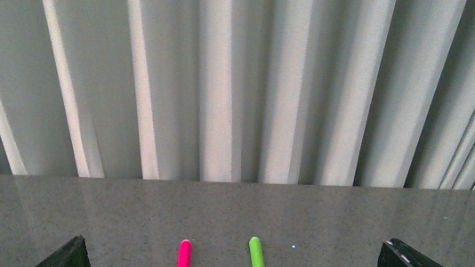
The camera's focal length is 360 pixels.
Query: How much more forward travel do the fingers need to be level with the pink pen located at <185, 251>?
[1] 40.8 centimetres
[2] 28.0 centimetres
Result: 2
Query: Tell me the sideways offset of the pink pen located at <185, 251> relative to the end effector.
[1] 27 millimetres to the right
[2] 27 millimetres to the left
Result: 2
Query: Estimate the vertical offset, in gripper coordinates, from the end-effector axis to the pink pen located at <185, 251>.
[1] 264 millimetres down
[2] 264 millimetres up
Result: 1
